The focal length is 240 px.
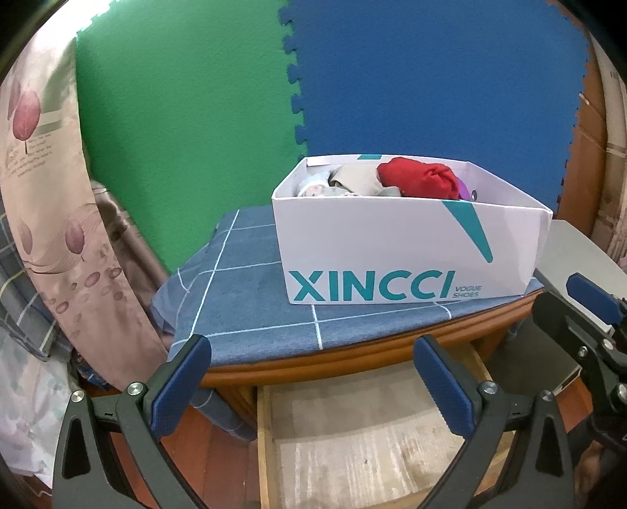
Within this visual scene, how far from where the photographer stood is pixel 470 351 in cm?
32.8

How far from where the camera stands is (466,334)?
203 millimetres

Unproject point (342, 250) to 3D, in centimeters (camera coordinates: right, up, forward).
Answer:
(2.6, 1.3, 20.6)

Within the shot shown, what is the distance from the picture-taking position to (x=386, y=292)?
0.23 meters

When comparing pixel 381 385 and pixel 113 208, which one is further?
pixel 113 208

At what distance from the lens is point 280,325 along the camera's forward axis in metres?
0.22

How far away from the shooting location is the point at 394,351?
20.0 centimetres

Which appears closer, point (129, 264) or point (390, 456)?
point (390, 456)

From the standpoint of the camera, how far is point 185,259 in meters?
0.63

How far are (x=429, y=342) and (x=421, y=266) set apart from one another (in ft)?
0.40

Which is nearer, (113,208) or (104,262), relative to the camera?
(104,262)

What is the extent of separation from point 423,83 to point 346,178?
1.331 ft

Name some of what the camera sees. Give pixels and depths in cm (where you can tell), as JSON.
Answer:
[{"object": "curtain", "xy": [43, 157]}, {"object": "white box", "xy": [412, 251], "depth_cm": 19.7}]

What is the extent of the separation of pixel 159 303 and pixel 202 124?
0.44 metres

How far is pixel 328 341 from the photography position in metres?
0.19

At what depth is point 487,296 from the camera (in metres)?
0.22

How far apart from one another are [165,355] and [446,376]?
0.63m

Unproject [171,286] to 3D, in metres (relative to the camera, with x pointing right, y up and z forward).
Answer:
(-0.335, -0.049, 0.504)
